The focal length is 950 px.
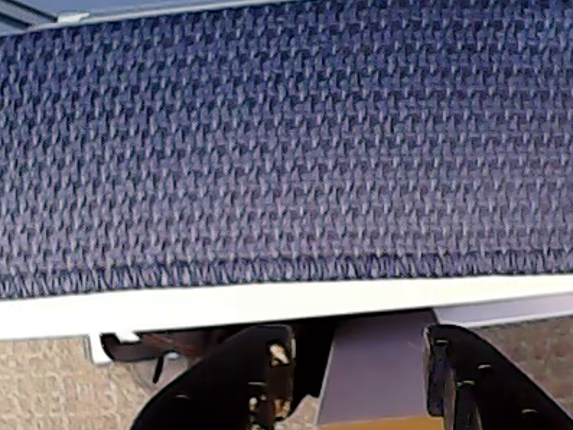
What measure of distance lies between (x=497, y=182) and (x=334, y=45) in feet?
0.260

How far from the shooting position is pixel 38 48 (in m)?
0.351

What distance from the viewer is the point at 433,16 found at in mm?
340

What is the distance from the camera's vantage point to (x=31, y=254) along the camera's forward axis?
1.198ft

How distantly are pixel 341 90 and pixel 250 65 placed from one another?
0.114 feet

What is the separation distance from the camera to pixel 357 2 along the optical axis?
0.342 meters

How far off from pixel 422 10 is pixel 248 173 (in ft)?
0.288

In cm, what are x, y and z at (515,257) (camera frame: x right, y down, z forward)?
(8.6, 1.6, 35.2)

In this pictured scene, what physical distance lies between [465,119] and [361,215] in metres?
0.053

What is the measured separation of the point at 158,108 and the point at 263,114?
0.039 metres

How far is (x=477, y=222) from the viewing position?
0.353 m

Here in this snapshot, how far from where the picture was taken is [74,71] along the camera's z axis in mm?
351

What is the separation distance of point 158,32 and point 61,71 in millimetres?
39

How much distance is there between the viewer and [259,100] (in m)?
0.349

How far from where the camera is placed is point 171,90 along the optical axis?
350mm

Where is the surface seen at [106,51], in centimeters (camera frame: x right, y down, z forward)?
(-6.7, -6.0, 34.9)

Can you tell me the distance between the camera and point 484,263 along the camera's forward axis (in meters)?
0.353

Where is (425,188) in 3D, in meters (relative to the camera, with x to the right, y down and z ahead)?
(0.052, -0.010, 0.351)
